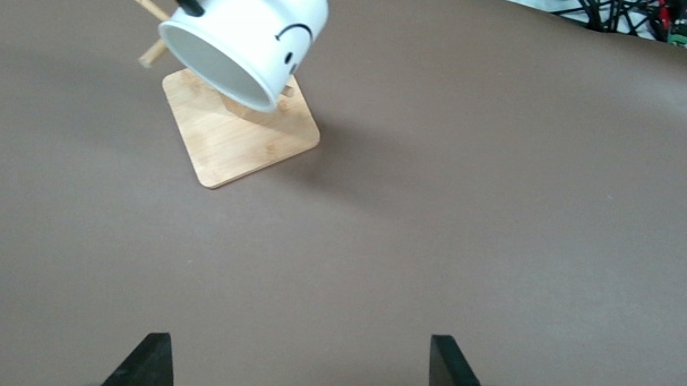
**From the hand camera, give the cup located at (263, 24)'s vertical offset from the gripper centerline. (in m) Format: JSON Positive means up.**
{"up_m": 0.159}

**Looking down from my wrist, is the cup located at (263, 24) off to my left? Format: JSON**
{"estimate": true}

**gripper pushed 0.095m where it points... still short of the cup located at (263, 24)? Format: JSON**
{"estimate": true}

